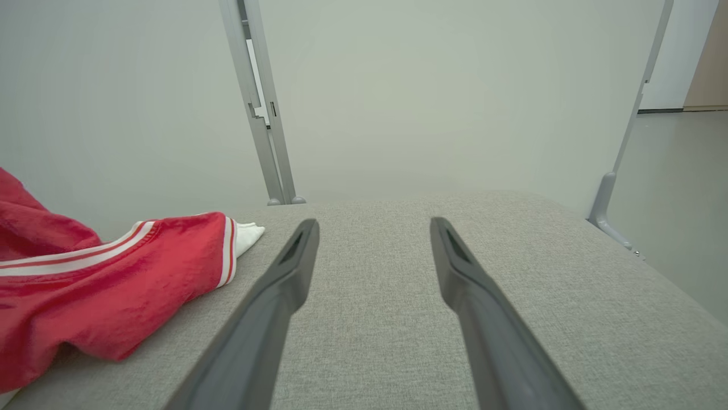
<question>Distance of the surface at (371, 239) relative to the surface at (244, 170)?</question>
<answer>around 541 millimeters</answer>
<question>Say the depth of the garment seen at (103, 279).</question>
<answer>around 222 millimeters</answer>
